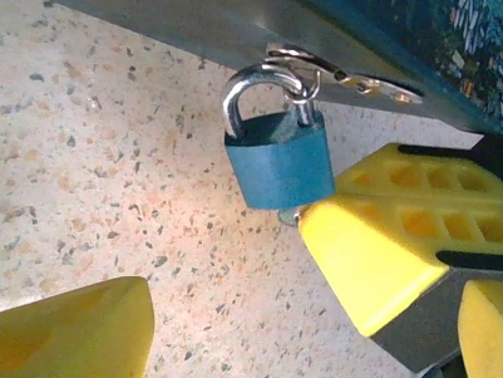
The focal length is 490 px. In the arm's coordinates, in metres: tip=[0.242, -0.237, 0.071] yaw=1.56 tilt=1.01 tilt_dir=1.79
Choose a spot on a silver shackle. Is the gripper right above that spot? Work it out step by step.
Silver shackle: pixel (280, 75)
Where the gripper would land: (107, 223)
Error right in the image ≈ 0.019 m
Error up in the image ≈ 0.039 m
Image right, in the arm's axes = (cos(yaw), sin(yaw)) = (cos(1.56), sin(1.56)) = (0.011, 1.000)
Image up, in the arm's axes = (-sin(yaw), cos(yaw)) = (-1.000, 0.011)
Move = error right × image right + error up × image up = 0.019 × (0.011, 1.000) + 0.039 × (-1.000, 0.011) = (-0.039, 0.019) m
New position = tip + move = (0.242, -0.237) + (-0.039, 0.019) = (0.203, -0.218) m
Distance to move = √((-0.039)² + 0.019²) = 0.043 m
Lined up (within 0.02 m)? 0.043 ≥ 0.02, so no
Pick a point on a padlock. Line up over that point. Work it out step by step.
Padlock: pixel (277, 151)
Where the gripper would land: (107, 223)
Error right in the image ≈ 0.021 m
Error up in the image ≈ 0.021 m
Image right, in the arm's axes = (cos(yaw), sin(yaw)) = (cos(1.56), sin(1.56)) = (0.011, 1.000)
Image up, in the arm's axes = (-sin(yaw), cos(yaw)) = (-1.000, 0.011)
Move = error right × image right + error up × image up = 0.021 × (0.011, 1.000) + 0.021 × (-1.000, 0.011) = (-0.021, 0.021) m
New position = tip + move = (0.242, -0.237) + (-0.021, 0.021) = (0.221, -0.216) m
Distance to move = √((-0.021)² + 0.021²) = 0.030 m
Already lined up (within 0.02 m)? 0.030 ≥ 0.02, so no
